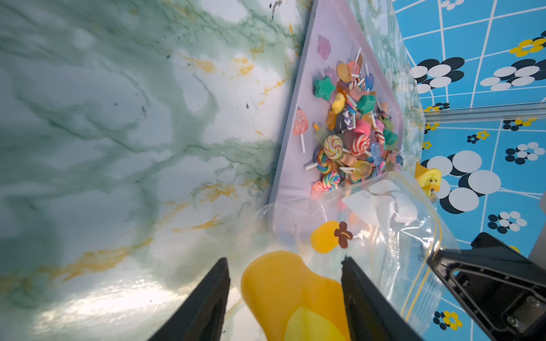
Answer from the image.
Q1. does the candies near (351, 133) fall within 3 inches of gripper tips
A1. no

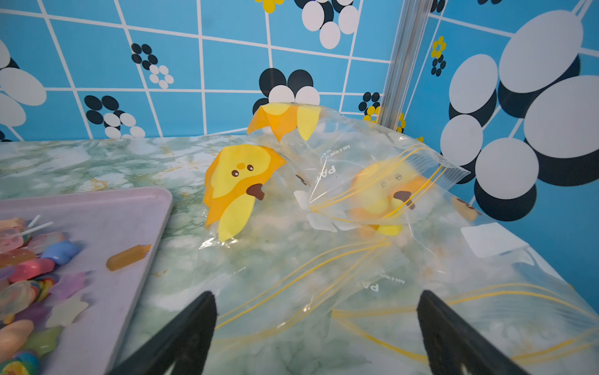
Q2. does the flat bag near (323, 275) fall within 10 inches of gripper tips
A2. yes

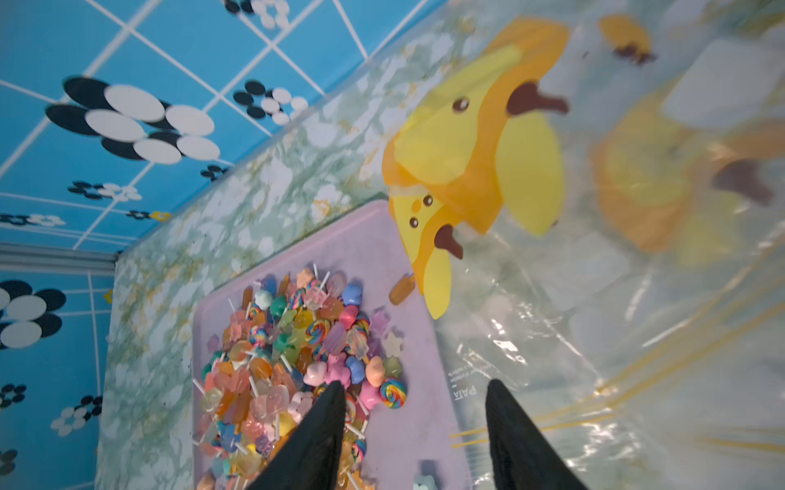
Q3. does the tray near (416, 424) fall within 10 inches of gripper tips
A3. yes

